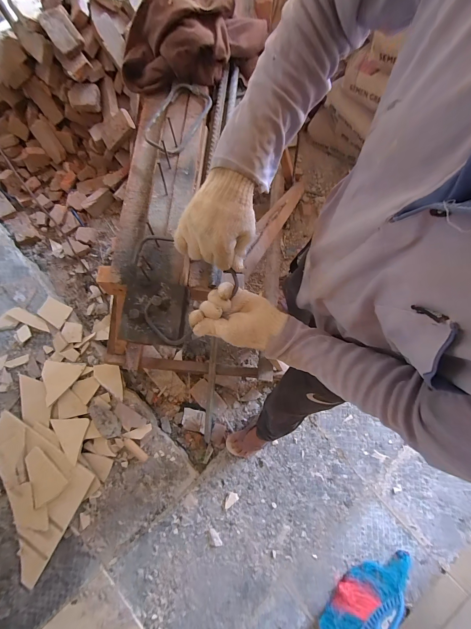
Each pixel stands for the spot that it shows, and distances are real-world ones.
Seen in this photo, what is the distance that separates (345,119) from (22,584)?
2.321 metres

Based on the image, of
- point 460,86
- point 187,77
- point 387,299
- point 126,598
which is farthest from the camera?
point 126,598

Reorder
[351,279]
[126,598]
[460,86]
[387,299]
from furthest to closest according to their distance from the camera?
1. [126,598]
2. [351,279]
3. [387,299]
4. [460,86]

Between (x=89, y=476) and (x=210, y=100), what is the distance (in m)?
1.300

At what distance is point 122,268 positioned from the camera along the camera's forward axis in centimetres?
46.6

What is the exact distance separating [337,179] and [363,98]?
430mm

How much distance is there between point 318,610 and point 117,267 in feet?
4.615

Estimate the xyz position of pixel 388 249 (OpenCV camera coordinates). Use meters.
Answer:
(0.132, -0.056, 0.222)

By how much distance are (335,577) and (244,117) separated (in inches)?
56.92

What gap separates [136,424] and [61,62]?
1.618 metres

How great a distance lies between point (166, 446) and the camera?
1091 mm

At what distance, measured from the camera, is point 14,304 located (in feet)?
3.991

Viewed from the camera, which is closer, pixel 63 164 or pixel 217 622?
pixel 217 622

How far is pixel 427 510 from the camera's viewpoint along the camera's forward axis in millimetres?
1028

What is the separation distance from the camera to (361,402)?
32.7cm

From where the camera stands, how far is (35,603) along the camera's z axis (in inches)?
39.64

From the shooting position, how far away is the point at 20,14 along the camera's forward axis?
1.030m

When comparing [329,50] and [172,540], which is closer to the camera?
[329,50]

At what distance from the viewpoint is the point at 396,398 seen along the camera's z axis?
31.4 cm

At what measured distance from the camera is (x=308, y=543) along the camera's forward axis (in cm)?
102.5

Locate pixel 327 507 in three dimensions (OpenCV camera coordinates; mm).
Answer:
(374, 784, 1050)

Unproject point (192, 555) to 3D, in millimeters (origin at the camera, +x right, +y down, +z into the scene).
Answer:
(-170, 946, 1016)
